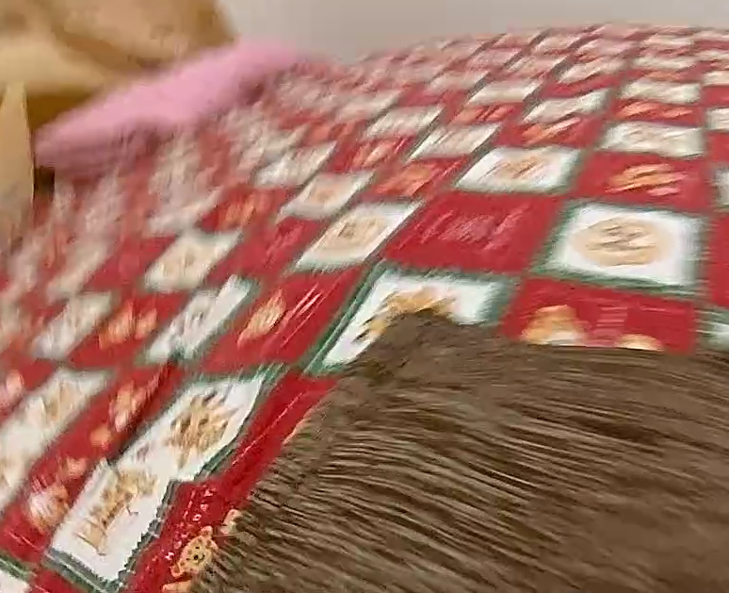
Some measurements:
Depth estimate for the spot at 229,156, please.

It's 816 millimetres away.

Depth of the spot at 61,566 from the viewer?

Its depth is about 242 millimetres.

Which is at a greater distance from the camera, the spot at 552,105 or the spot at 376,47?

The spot at 376,47.

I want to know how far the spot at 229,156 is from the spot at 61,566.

About 666 millimetres.

